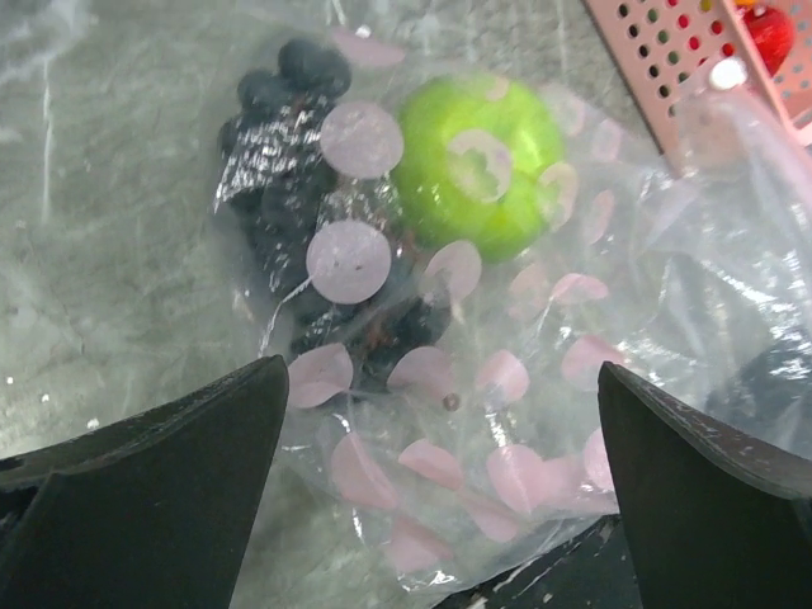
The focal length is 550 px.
Looking down from my wrist, is the green apple off to my left? (Y/N) N
What's the approach distance from the fingertips to the green apple? Use m. roughly 0.08 m
